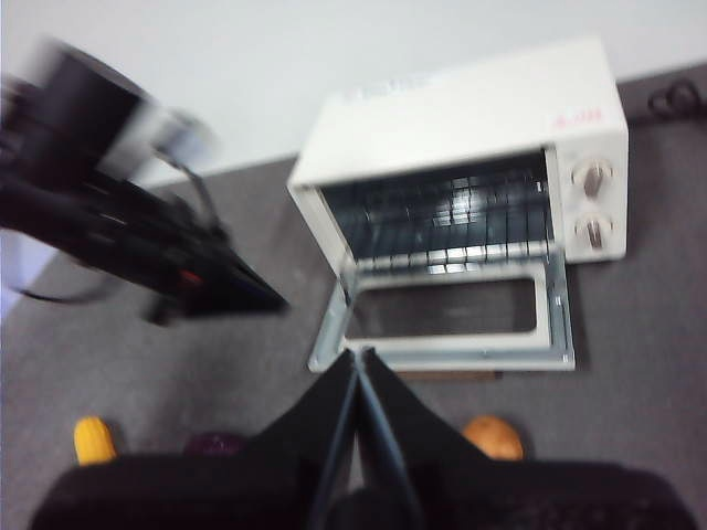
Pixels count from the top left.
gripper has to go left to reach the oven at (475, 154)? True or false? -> False.
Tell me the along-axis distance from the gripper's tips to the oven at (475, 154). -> Still 38.9 centimeters.
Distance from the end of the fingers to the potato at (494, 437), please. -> It's 36.6 centimeters.
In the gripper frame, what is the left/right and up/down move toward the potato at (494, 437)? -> It's 12.0 centimeters to the right and 23.9 centimeters down in the gripper's frame.
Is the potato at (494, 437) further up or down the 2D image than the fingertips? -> In the 2D image, the potato at (494, 437) appears further down.
